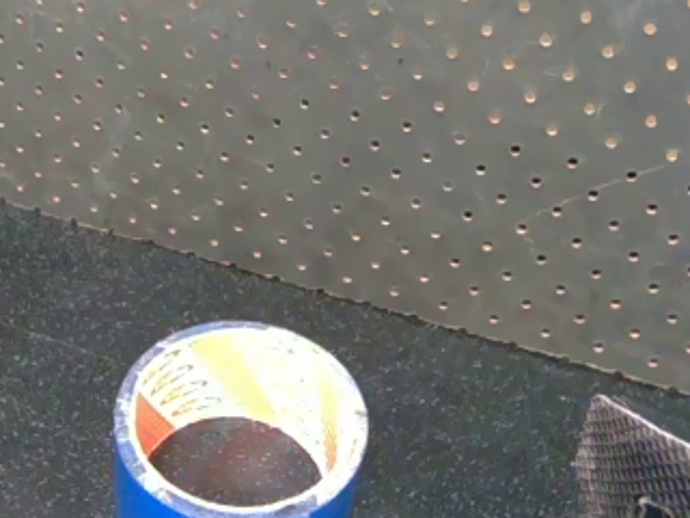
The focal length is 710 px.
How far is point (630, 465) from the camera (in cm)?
8.6
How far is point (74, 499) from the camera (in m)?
0.268
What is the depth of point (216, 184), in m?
0.394
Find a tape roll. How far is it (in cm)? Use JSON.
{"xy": [240, 400], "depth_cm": 30.2}
